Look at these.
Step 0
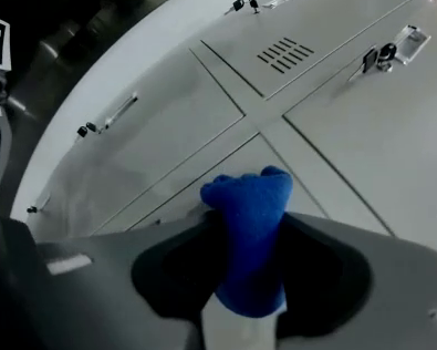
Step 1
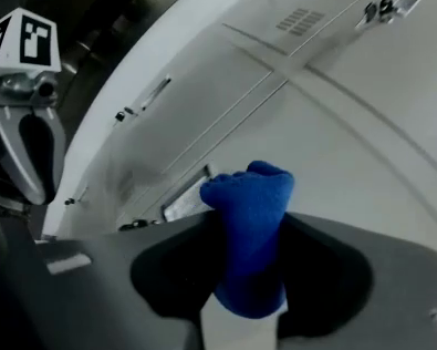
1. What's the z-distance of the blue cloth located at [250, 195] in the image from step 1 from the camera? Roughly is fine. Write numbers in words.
ten centimetres
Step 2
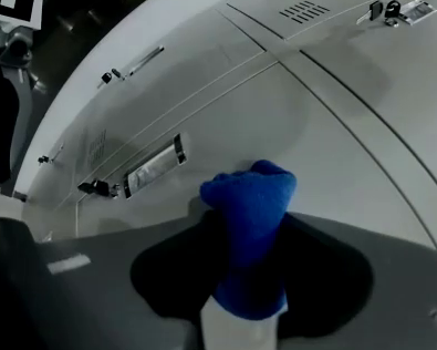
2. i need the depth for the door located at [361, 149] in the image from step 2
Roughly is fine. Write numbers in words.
ten centimetres
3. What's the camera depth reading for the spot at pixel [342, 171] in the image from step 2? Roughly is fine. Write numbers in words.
eleven centimetres
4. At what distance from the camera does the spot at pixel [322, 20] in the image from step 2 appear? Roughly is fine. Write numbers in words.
fourteen centimetres
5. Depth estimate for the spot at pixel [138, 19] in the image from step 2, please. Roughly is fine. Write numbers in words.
thirty centimetres
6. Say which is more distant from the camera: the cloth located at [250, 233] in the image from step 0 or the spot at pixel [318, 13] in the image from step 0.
the spot at pixel [318, 13] in the image from step 0
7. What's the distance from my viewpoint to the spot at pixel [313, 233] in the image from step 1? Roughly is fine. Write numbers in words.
seven centimetres
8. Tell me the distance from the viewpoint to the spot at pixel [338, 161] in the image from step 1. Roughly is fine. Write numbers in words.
thirteen centimetres
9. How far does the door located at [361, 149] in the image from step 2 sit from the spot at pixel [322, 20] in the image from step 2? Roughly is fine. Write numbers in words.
twenty centimetres
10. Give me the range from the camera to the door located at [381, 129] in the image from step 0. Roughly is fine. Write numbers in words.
eleven centimetres
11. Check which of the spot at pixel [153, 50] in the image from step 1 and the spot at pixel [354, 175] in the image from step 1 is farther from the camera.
the spot at pixel [153, 50] in the image from step 1
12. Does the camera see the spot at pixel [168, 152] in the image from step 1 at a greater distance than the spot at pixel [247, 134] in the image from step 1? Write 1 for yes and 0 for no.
1
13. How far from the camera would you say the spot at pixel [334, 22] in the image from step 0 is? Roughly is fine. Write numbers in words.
fifteen centimetres
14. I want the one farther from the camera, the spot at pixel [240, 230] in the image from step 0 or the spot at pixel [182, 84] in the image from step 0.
the spot at pixel [182, 84] in the image from step 0
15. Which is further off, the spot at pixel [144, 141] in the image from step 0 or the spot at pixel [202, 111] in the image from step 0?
the spot at pixel [144, 141] in the image from step 0
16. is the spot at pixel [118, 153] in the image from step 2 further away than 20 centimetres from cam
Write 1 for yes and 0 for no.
1
